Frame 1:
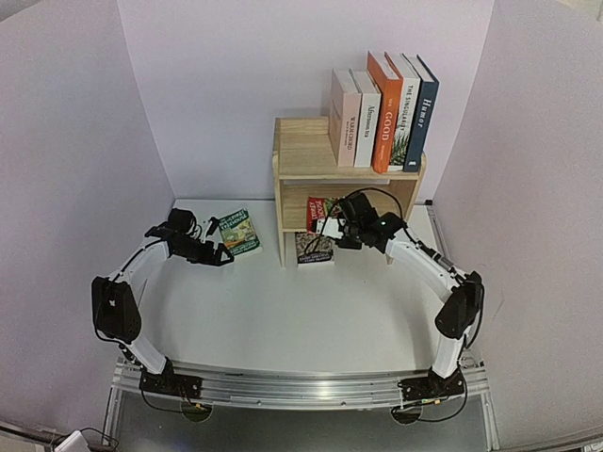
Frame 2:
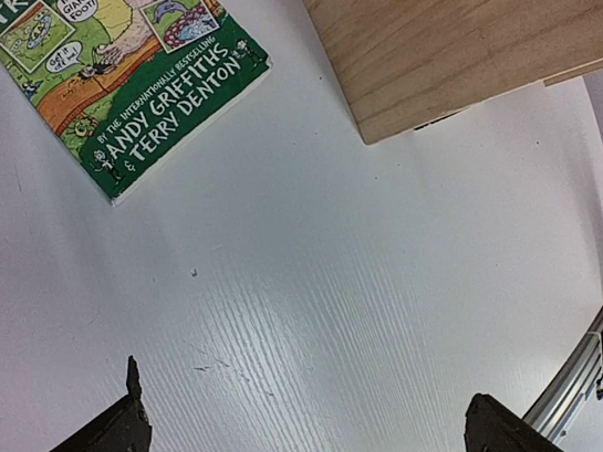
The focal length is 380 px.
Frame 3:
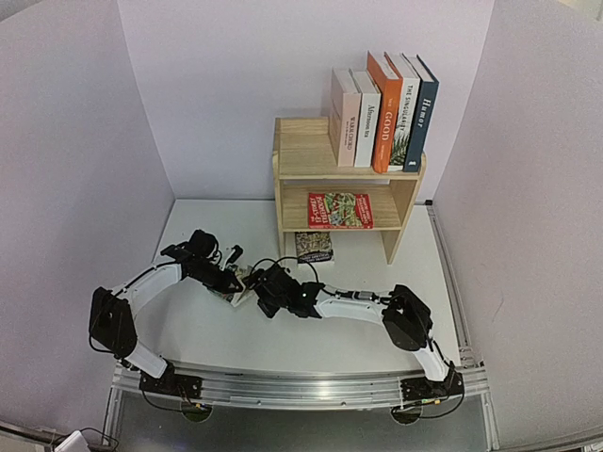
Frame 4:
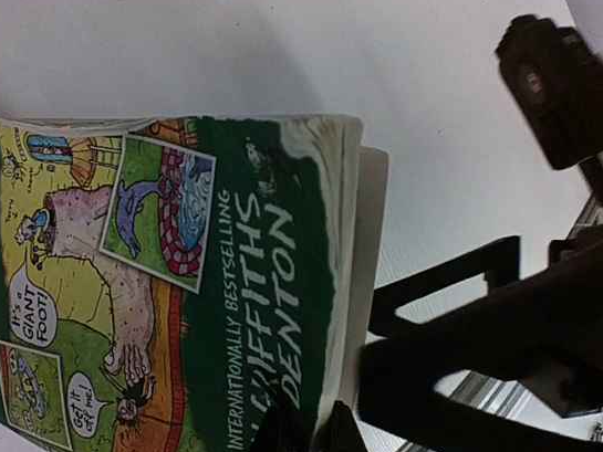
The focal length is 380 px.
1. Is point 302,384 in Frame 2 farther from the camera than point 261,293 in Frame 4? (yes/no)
Yes.
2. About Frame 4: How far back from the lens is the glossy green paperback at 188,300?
9.7 cm.
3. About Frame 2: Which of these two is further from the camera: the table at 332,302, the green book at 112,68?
The table.
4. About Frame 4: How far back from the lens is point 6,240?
10.9 cm.
